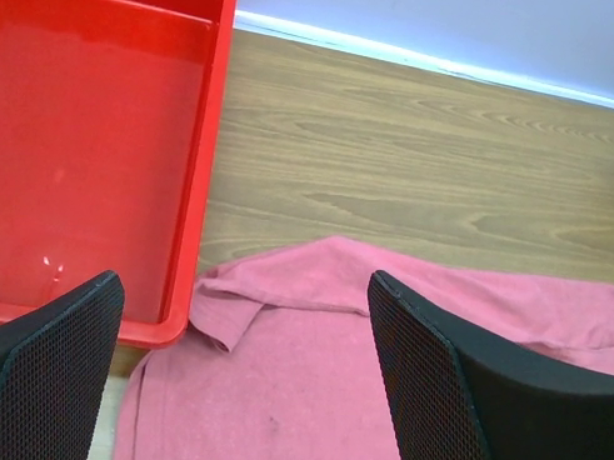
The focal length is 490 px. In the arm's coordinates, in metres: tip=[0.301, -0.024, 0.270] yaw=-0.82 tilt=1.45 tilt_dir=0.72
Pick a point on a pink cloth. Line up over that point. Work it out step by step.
Pink cloth: at (258, 415)
Where the gripper would land: (174, 430)
Error right in the image: about 0.062 m
Error up in the image: about 0.013 m
Image right, in the arm's axes = (cos(yaw), sin(yaw)) = (cos(-0.82), sin(-0.82)) = (0.682, -0.731)
Image up, in the arm's axes = (-sin(yaw), cos(yaw)) = (0.731, 0.682)
Move = error right * image right + error up * image up = 0.062 * (0.682, -0.731) + 0.013 * (0.731, 0.682) = (0.052, -0.036) m
Goal = tip + move = (0.301, -0.024) + (0.052, -0.036) = (0.353, -0.060) m
Length of the move = sqrt(0.052^2 + (-0.036)^2) = 0.063 m
Lined up before the move (within 0.02 m)? 0.063 >= 0.02, so no
